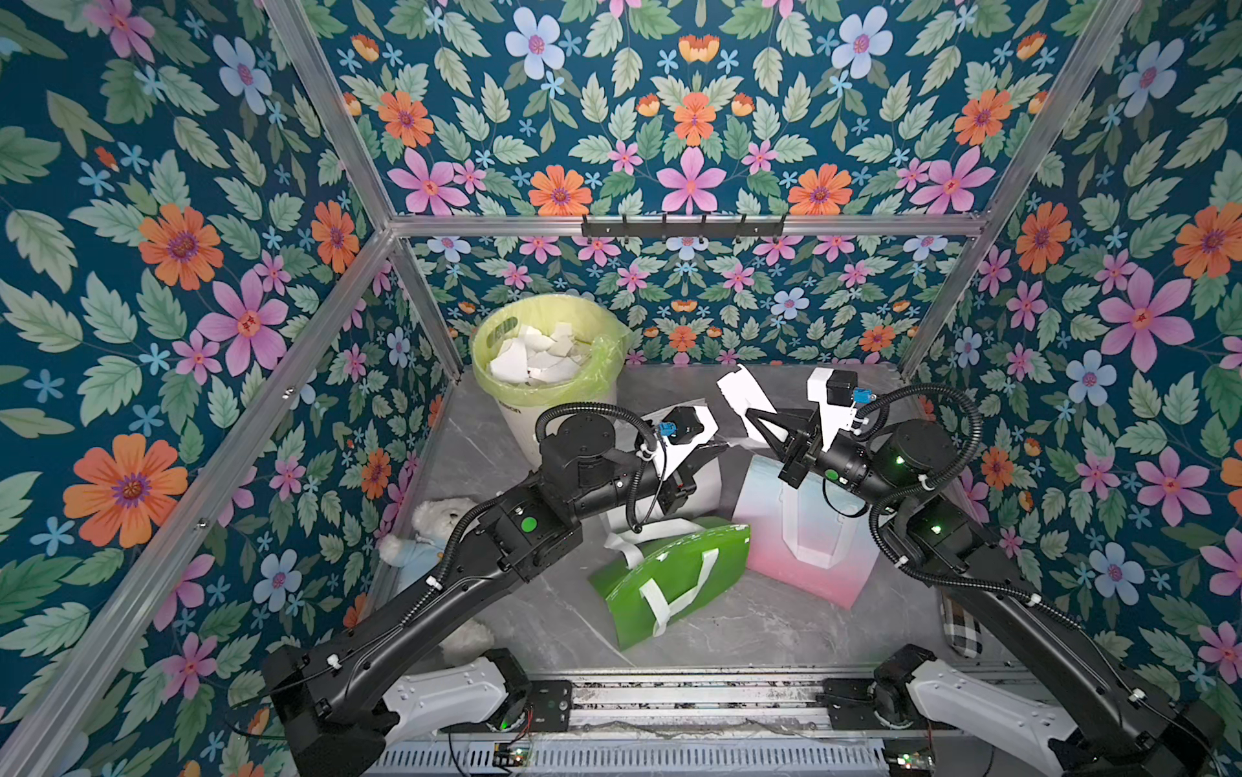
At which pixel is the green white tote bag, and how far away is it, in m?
(665, 573), 0.687 m
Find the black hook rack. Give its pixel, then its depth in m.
(624, 230), 0.928 m
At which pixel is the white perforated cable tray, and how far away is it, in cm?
(814, 757), 71.3 cm
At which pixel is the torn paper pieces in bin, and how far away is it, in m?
(556, 357), 0.907 m
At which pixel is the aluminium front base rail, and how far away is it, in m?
(623, 711), 0.765 m
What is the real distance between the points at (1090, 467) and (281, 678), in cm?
107.5
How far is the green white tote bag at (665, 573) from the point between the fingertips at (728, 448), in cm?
22.8
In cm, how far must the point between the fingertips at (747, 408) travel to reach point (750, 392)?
2.7
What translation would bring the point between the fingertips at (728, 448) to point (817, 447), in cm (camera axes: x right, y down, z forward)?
9.5, -0.4, -4.5
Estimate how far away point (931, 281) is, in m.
1.075
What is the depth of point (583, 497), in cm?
50.4
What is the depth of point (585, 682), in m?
0.785
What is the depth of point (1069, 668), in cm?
41.8
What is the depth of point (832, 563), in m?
0.771
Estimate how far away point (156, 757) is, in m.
0.532
